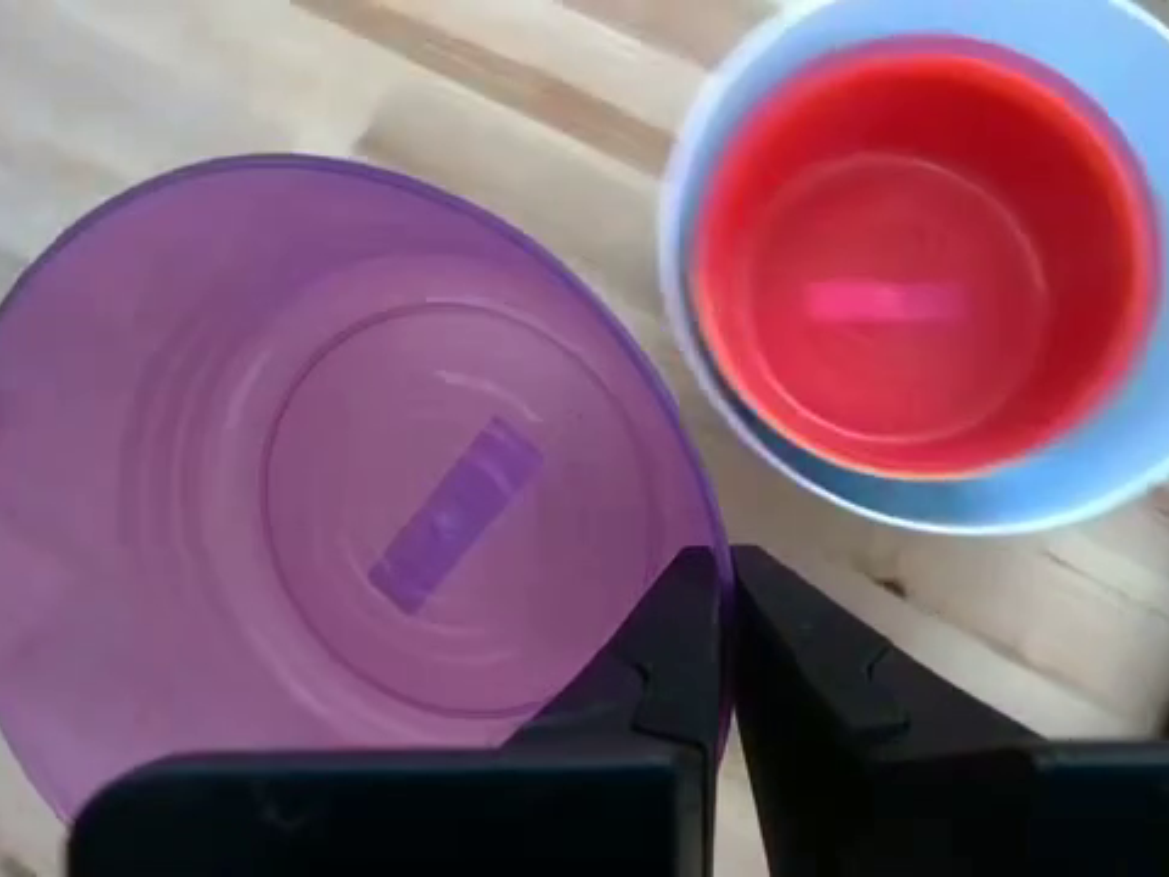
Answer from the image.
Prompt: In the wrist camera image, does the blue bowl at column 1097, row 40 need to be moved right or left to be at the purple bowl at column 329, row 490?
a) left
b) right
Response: a

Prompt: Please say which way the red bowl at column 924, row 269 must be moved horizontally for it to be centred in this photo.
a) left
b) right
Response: a

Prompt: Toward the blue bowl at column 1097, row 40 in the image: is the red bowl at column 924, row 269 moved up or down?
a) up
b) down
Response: a

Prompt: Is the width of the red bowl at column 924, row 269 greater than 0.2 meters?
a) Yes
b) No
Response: b

